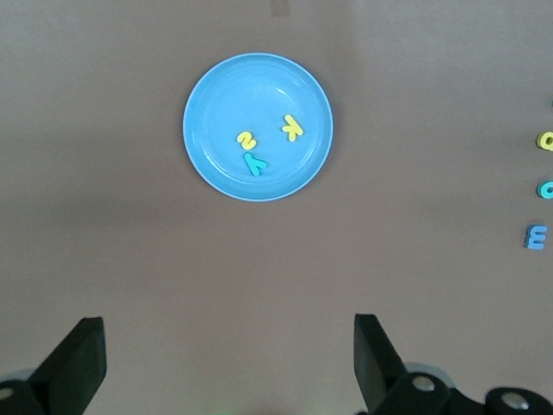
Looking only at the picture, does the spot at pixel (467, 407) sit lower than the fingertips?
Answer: Yes.
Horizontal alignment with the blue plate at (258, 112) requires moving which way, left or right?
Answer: Right.
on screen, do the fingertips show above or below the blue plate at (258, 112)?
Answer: Below.
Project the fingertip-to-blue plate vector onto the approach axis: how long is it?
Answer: Roughly 41.7 cm.
